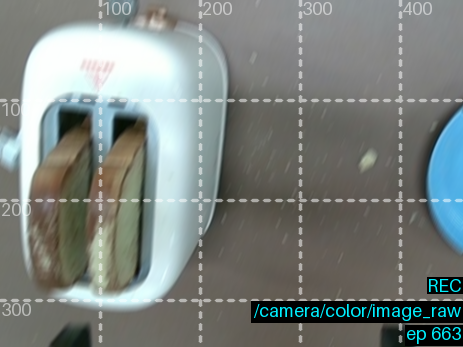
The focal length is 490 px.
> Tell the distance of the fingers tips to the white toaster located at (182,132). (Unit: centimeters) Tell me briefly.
21.6 cm away.
